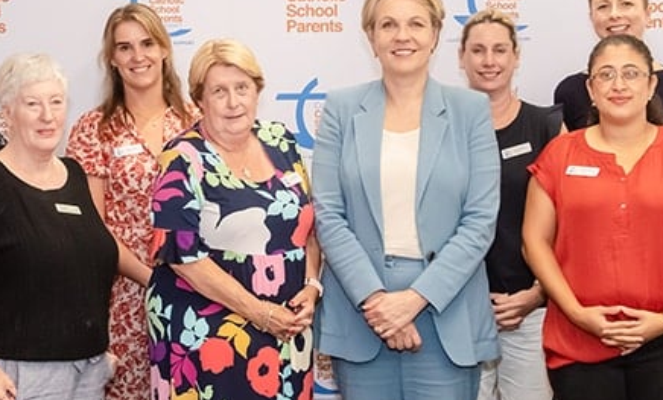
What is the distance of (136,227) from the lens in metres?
3.51

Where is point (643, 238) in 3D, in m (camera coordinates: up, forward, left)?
(-0.10, 3.01, -0.87)

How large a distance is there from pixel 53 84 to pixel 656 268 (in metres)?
1.75

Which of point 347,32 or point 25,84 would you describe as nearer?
point 25,84

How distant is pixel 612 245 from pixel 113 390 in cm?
172

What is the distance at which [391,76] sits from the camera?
3156 mm

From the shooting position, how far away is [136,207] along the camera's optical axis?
11.5 feet

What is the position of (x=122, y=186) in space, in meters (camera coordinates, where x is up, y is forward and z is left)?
(0.05, 3.49, 0.70)

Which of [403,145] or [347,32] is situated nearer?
[403,145]

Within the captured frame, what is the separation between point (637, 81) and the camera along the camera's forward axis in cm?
306

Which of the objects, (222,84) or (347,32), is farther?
(347,32)

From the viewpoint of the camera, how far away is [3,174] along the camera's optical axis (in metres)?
2.83

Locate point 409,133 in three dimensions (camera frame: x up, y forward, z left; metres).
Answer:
(0.20, 3.13, -0.23)

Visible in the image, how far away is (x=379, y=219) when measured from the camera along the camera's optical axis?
3060mm

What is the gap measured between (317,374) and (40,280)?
155 centimetres

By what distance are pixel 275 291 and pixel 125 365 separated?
34.7 inches

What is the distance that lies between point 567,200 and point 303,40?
57.2 inches

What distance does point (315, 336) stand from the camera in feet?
10.6

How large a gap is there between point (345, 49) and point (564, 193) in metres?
1.35

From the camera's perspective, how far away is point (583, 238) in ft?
9.99

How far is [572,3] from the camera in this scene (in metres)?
4.14
